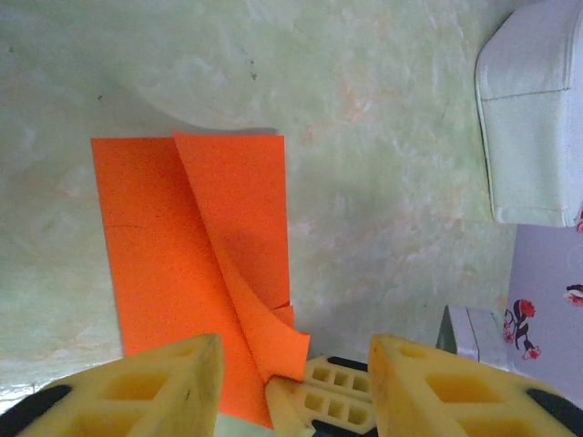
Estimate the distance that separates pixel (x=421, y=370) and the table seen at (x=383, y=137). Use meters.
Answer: The distance is about 0.237 m.
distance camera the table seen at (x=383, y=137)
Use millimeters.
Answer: Somewhere near 283 mm.
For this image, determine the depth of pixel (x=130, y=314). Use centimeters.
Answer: Close to 15.1 cm.
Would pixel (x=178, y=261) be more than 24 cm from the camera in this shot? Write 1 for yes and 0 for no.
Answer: 0
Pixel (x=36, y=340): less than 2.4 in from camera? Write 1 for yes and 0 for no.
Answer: 0
